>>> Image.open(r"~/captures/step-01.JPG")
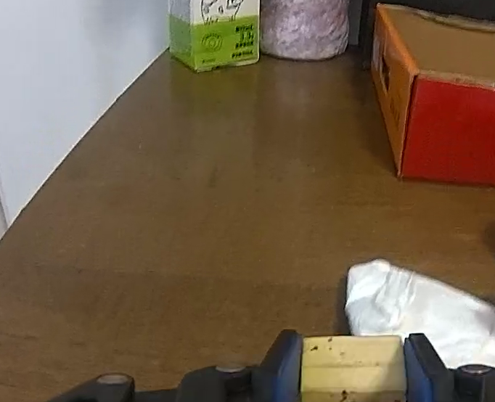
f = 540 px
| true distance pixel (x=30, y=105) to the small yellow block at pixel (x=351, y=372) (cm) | 74.9 |
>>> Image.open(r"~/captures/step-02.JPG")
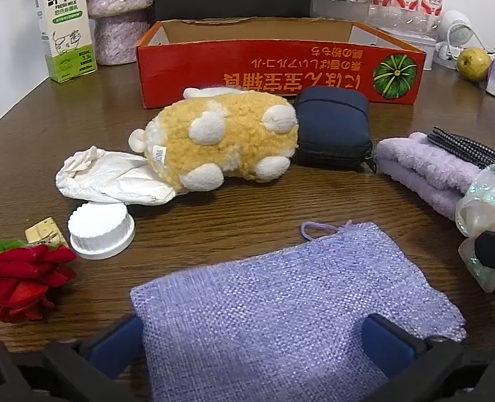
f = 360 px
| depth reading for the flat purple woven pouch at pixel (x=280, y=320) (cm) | 15.1 |
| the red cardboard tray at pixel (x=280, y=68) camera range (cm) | 35.8 |
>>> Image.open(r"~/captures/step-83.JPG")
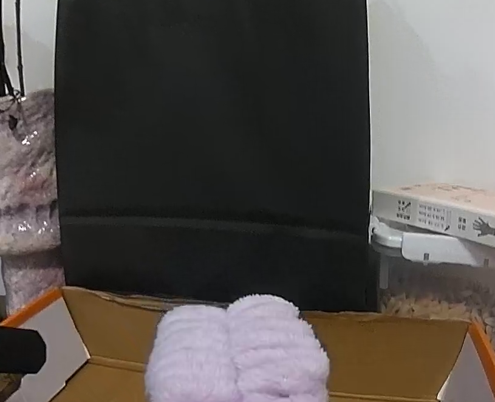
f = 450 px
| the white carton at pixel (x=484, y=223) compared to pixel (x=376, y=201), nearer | white carton at pixel (x=484, y=223) |
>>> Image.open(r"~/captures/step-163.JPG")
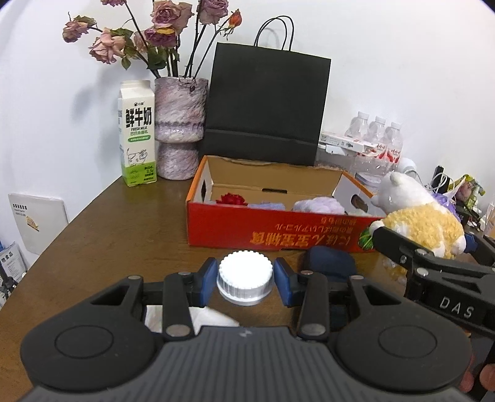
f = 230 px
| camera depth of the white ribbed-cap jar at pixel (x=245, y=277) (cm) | 13.0 |
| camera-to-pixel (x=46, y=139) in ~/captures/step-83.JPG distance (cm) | 37.2 |
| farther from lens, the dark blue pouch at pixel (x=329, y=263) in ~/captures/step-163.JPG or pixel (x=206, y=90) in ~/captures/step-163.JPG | pixel (x=206, y=90) in ~/captures/step-163.JPG |
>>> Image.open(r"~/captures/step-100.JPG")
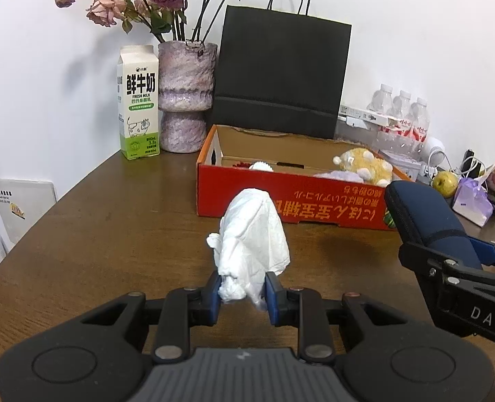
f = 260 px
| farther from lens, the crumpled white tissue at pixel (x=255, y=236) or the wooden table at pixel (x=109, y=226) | wooden table |
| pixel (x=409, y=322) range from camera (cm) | 6.6 |
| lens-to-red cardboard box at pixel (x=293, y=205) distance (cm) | 31.5 |
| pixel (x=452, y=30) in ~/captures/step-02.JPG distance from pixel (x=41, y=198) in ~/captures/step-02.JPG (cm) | 76.5 |
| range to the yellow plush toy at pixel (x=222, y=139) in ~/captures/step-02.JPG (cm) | 20.5 |
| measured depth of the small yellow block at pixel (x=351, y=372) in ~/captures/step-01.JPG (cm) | 13.2 |
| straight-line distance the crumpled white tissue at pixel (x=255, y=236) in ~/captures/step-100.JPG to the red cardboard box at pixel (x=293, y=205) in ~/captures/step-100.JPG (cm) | 18.1 |
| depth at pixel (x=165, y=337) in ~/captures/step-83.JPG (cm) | 12.5 |
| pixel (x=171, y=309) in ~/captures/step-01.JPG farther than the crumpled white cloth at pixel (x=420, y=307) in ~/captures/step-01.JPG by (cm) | 3.4 |
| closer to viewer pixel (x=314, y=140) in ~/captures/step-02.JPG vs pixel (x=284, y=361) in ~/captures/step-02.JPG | pixel (x=284, y=361) in ~/captures/step-02.JPG |
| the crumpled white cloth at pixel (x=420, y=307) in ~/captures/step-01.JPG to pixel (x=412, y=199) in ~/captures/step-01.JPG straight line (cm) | 12.5 |
